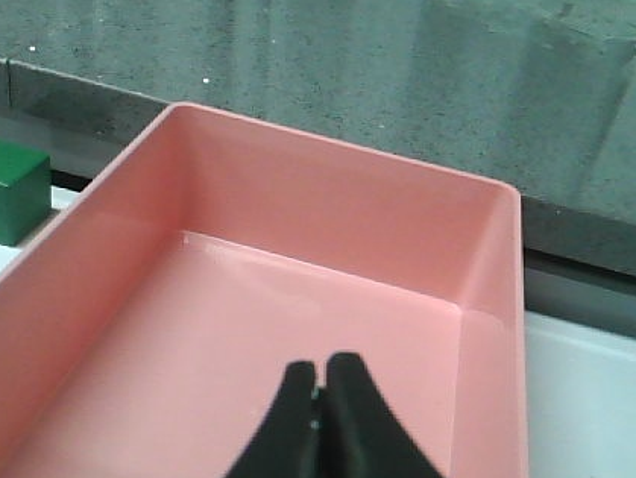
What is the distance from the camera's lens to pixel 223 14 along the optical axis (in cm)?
68.6

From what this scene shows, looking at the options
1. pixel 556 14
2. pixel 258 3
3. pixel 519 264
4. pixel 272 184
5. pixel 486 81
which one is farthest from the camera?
pixel 556 14

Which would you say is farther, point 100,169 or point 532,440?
point 100,169

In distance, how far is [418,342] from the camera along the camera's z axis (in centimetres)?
50.0

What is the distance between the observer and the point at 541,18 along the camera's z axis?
876mm

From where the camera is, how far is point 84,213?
0.396 meters

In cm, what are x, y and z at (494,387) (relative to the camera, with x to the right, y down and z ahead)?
(8.9, 7.5, 38.2)

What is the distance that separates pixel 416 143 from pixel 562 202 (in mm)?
109

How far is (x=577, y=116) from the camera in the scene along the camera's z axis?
641 millimetres

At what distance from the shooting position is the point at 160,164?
1.590 ft

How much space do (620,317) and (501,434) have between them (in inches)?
9.85

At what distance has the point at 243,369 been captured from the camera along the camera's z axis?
1.480 feet

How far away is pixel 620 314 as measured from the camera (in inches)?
21.57

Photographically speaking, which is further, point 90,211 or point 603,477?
point 603,477

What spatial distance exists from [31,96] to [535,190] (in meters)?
0.362

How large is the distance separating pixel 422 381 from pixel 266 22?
384 mm

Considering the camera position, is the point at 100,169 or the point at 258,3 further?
the point at 258,3

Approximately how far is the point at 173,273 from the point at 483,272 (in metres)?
0.209

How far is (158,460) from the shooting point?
0.389 metres

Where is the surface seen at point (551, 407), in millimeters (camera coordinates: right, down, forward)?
(147, 106, 478)

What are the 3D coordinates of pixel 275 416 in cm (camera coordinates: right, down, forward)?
(-0.5, 2.2, 9.4)

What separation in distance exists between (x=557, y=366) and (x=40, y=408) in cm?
32.8

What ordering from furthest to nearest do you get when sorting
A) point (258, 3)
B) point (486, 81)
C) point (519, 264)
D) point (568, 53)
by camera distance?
point (568, 53), point (258, 3), point (486, 81), point (519, 264)
